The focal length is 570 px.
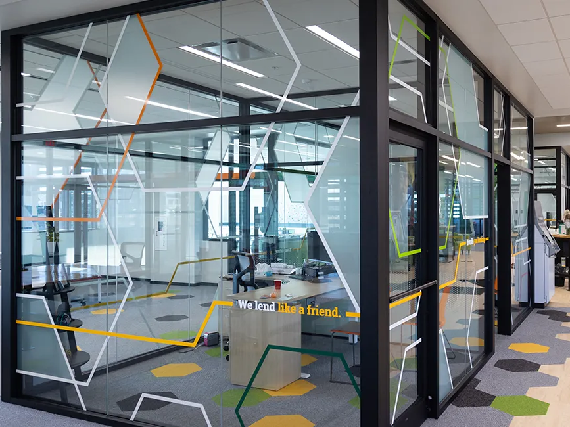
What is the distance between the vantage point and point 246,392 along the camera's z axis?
10.9 ft

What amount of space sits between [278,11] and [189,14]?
63 cm

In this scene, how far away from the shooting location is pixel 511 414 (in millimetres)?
3991

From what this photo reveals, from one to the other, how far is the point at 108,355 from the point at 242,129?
174 centimetres

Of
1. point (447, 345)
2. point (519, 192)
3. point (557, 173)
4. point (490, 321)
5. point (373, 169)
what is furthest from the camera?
point (557, 173)

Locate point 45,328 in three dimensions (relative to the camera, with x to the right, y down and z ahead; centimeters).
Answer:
(-171, 82, 406)

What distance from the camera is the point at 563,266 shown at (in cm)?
1130

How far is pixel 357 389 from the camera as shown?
10.1 feet

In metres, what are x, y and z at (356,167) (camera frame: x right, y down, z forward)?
(0.38, -0.25, 3.07)

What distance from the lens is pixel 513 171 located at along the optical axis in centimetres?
651

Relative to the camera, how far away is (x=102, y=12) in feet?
12.3

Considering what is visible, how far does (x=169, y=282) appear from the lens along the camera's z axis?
3550 millimetres

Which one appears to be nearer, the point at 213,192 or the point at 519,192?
the point at 213,192

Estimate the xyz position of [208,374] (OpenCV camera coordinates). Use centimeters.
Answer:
(-45, 95, 336)

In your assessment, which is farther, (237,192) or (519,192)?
(519,192)

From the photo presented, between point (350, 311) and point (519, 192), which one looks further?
point (519, 192)

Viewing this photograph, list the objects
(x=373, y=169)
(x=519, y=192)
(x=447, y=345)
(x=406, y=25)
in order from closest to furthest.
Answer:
(x=373, y=169) < (x=406, y=25) < (x=447, y=345) < (x=519, y=192)

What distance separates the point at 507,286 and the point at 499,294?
0.13m

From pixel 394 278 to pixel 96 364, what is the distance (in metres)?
2.04

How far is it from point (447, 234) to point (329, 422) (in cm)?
172

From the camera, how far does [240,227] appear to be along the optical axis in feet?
10.8

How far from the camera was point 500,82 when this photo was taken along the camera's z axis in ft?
19.2

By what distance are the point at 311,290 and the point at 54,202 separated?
2.05 metres
